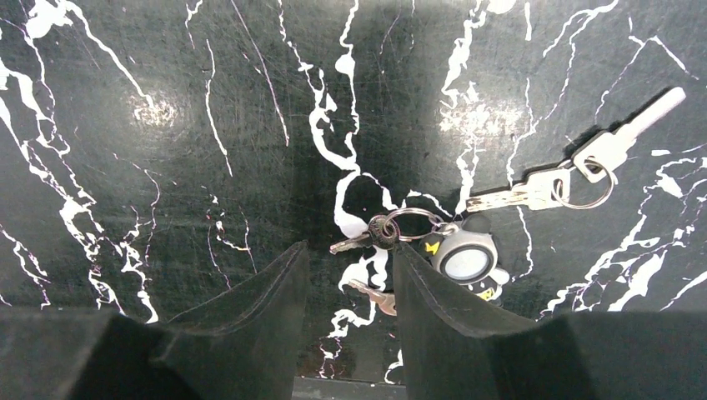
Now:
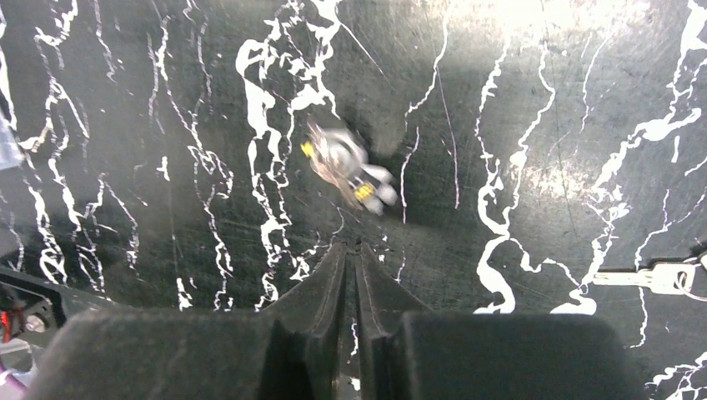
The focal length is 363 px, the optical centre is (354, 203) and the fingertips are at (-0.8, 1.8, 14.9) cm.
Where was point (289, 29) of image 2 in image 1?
out of view
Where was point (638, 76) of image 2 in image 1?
out of view
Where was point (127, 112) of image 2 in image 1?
out of view
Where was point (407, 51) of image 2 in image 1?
out of view
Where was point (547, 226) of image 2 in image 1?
[400, 150]
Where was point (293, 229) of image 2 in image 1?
[101, 208]
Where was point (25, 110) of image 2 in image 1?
out of view
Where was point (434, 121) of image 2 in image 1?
[226, 27]
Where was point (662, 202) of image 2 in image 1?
[524, 97]
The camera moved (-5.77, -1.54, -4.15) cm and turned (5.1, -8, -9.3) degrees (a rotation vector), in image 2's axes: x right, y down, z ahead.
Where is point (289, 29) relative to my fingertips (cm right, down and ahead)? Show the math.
Match in image 1: out of view, so can't triangulate
Estimated depth ≈ 18.3 cm
Right of the camera = (x − centre x) × depth ÷ focal length = (289 − 354) × 18.3 ÷ 363 = -3.3 cm
Down from the camera = (y − centre y) × depth ÷ focal length = (29 − 203) × 18.3 ÷ 363 = -8.8 cm
Offset = (right, down, depth) − fingertips = (-3.3, -8.8, 18.3) − (-0.8, 1.8, 14.9) = (-2.5, -10.6, 3.4) cm
Between the fingers? no
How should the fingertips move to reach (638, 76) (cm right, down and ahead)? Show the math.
Match in image 1: out of view, so can't triangulate
Estimated depth ≈ 15.1 cm
Right of the camera ≈ 12.0 cm
Down from the camera ≈ -5.4 cm
Offset = (right, down, depth) − fingertips = (12.0, -5.4, 15.1) − (-0.8, 1.8, 14.9) = (12.8, -7.2, 0.2) cm
Between the fingers? no
